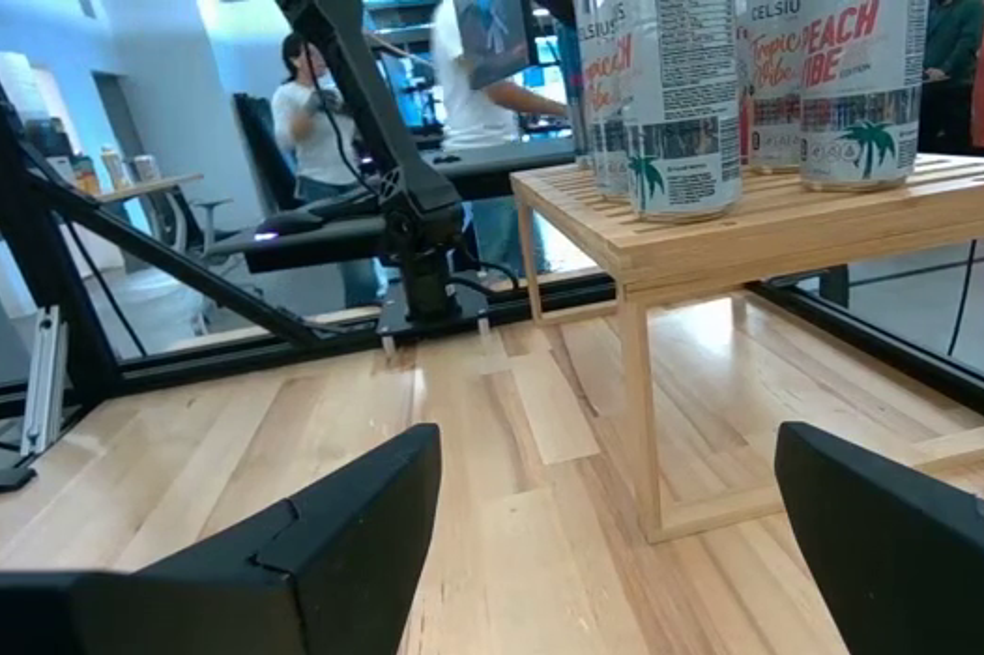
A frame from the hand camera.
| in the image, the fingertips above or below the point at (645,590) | above |
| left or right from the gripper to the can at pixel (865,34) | right |
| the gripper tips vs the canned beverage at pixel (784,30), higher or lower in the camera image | lower |
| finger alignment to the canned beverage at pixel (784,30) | 12.8 cm to the right / 10.3 cm up |
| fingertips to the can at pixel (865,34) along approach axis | 22.1 cm |
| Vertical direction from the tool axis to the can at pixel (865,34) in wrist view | up |
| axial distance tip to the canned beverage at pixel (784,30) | 31.2 cm |
